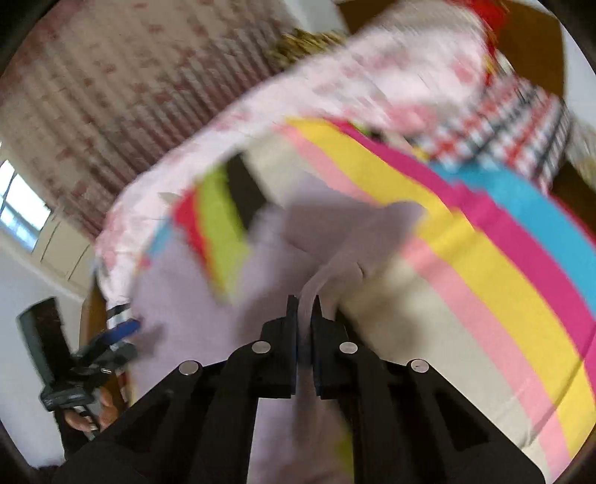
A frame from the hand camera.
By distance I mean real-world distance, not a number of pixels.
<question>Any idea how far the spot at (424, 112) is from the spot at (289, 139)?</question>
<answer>40.2 cm</answer>
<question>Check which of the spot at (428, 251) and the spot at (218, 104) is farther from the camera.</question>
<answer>the spot at (218, 104)</answer>
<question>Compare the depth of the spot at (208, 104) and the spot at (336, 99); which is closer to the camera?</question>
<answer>the spot at (336, 99)</answer>
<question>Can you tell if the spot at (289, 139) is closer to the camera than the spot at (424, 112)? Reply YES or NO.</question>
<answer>YES</answer>
